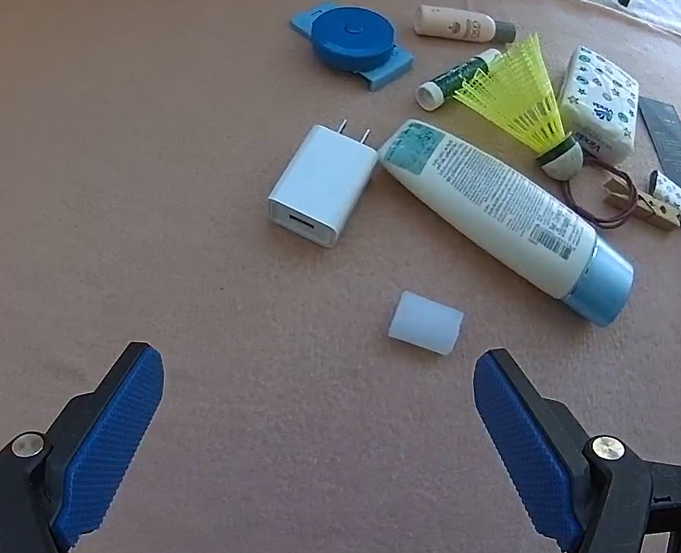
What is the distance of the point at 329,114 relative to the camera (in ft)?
0.80

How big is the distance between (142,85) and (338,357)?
0.19 metres

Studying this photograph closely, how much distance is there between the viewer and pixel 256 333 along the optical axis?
0.20 meters

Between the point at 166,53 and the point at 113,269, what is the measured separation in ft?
0.47

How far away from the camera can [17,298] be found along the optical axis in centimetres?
18.7

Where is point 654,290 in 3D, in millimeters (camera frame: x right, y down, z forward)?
(185, 13, 230)

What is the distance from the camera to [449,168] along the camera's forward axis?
0.692 feet

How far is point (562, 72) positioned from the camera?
0.923ft

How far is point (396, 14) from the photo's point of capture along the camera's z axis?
28.0 cm

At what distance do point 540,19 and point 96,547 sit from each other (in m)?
0.44

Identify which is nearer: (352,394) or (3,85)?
(352,394)

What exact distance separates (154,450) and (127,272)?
82mm

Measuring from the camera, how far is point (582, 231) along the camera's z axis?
203 millimetres

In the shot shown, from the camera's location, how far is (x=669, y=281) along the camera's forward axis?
0.23 metres

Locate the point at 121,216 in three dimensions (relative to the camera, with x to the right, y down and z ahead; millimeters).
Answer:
(-107, -27, 208)

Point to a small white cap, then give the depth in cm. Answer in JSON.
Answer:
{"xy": [426, 323], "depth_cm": 19.7}

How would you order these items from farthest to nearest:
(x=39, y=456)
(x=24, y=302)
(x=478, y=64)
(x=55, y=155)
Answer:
(x=478, y=64) > (x=55, y=155) > (x=24, y=302) > (x=39, y=456)

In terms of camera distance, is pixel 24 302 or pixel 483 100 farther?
pixel 483 100
